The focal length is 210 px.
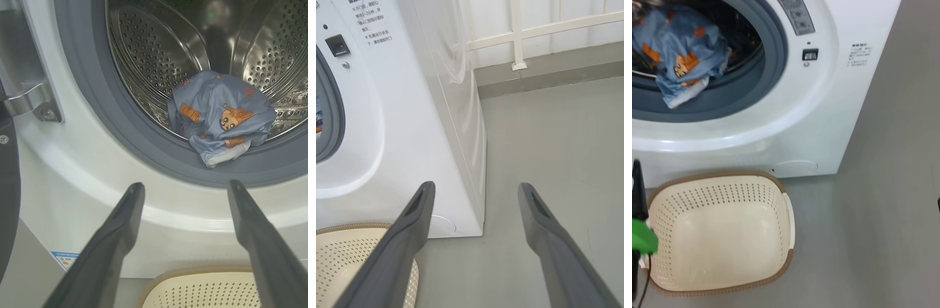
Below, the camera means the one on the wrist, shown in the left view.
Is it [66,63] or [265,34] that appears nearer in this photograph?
[66,63]

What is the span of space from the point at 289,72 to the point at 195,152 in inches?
13.76

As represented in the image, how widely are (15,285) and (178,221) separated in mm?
369

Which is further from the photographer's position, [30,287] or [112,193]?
[30,287]

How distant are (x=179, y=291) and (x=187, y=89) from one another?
33.9 cm

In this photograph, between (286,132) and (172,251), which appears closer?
(286,132)

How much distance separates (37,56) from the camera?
18.1 centimetres

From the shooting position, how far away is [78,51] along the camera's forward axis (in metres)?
0.176

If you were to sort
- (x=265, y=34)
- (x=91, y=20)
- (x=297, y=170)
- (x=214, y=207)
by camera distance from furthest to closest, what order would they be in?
(x=265, y=34) → (x=214, y=207) → (x=297, y=170) → (x=91, y=20)

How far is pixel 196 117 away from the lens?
29.8 centimetres

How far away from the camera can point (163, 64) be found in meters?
0.456

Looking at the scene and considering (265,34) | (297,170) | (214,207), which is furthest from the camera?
(265,34)

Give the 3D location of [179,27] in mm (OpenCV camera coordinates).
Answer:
(52, -262, 419)

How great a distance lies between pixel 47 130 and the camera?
0.228 meters

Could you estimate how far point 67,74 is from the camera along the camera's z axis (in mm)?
189

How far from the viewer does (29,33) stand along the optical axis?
0.557ft

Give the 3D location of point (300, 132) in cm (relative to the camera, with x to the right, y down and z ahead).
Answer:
(19.4, -2.8, 24.8)

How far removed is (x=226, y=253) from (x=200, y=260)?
0.158 feet

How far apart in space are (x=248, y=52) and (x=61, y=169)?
1.422ft

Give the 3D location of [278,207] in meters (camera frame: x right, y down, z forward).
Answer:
(0.177, 0.078, 0.272)

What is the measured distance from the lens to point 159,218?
0.295 metres

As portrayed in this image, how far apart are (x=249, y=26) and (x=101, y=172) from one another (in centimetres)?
41.2

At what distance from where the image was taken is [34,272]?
1.502 ft
